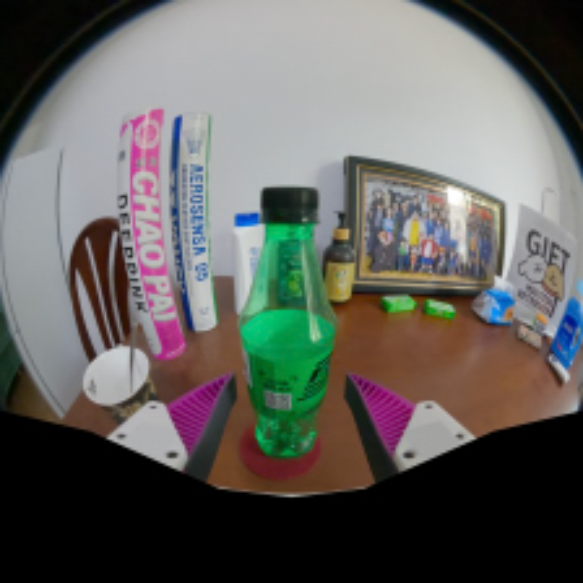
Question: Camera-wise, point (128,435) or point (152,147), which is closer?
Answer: point (128,435)

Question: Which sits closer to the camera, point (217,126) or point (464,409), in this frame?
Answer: point (464,409)

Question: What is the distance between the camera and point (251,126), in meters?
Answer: 0.496 meters

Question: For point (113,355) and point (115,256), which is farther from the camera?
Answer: point (115,256)

